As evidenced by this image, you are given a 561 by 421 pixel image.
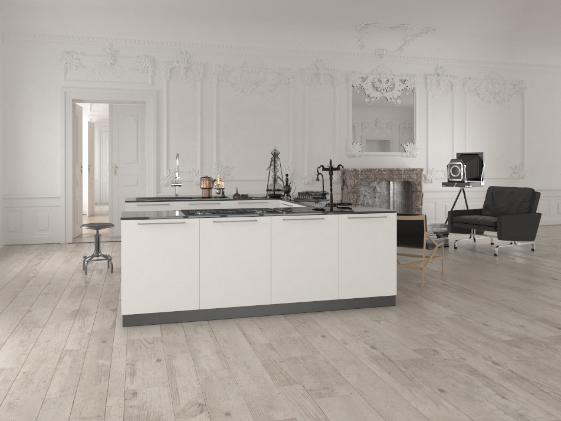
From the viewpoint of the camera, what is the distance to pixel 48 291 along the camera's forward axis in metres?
5.48

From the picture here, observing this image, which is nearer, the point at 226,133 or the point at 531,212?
the point at 531,212

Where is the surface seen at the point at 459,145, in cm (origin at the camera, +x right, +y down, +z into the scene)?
(367, -133, 1067)

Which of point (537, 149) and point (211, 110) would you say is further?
point (537, 149)

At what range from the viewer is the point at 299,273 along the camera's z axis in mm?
4663

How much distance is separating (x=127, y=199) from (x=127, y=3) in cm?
340

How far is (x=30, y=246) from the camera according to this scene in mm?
8418

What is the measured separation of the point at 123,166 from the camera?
9.47 meters

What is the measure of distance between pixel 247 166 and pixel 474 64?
5.23 m

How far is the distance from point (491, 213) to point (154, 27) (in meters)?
6.40

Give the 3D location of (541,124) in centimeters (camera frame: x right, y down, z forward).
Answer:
(564, -185, 1118)

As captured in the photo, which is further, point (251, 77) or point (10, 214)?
point (251, 77)

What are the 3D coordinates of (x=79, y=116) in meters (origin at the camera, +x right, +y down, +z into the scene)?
(-3.71, -1.74, 9.49)

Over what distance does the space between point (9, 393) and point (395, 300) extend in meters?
3.24

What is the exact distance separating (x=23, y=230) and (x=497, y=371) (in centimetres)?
763

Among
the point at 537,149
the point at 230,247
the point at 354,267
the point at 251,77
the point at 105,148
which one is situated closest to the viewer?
the point at 230,247

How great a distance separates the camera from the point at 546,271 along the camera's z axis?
21.3ft

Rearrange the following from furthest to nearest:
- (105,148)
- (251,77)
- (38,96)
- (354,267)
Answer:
(105,148)
(251,77)
(38,96)
(354,267)

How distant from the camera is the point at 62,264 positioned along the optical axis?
6.94m

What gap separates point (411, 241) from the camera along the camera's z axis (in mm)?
5893

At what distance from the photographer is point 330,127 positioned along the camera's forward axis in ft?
32.4

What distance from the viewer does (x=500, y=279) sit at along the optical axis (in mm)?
6074

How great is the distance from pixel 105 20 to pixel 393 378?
7.56m
